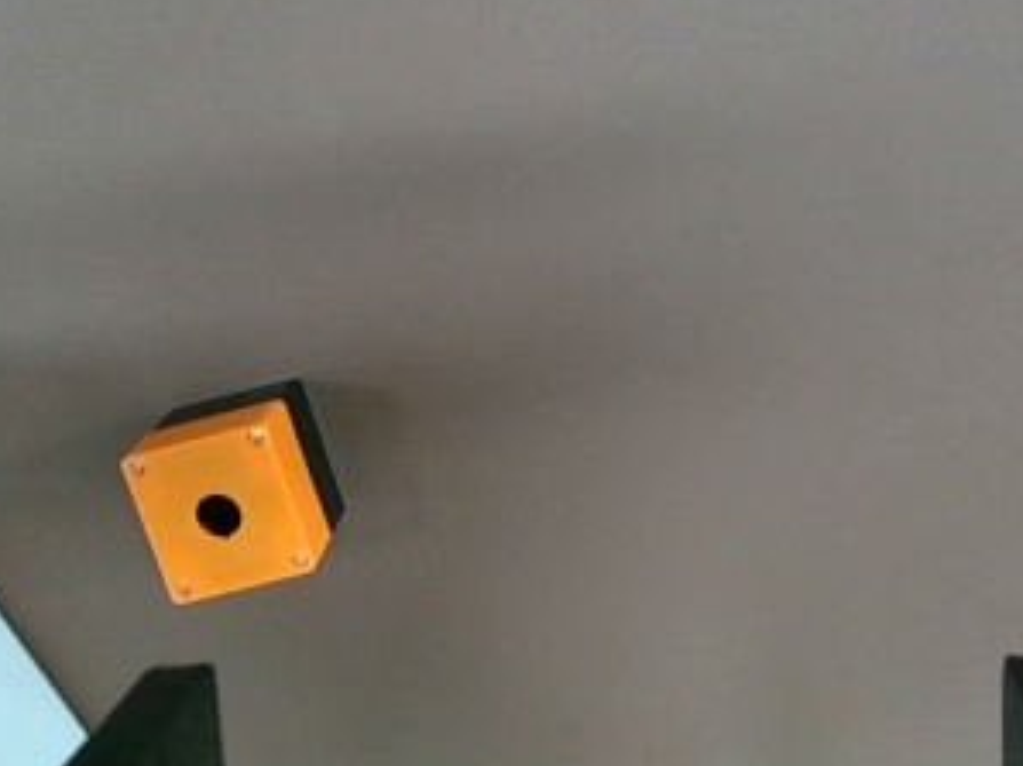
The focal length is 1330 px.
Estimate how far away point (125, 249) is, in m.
0.66
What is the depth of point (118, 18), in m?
0.64
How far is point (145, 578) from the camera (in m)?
0.70
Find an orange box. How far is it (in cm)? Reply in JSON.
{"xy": [231, 482], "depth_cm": 62.1}
